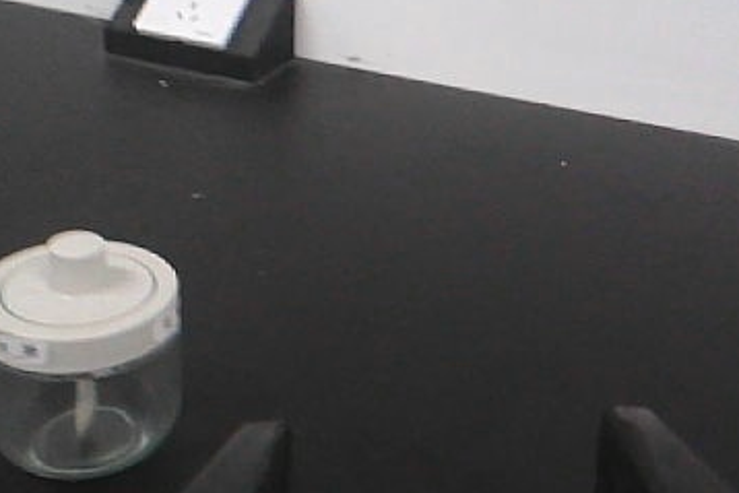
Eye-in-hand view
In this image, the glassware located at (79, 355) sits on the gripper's left.
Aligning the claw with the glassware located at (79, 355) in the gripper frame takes 14.2 cm to the left and 12.1 cm down.
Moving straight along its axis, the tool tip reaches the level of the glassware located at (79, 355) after 26.4 cm.
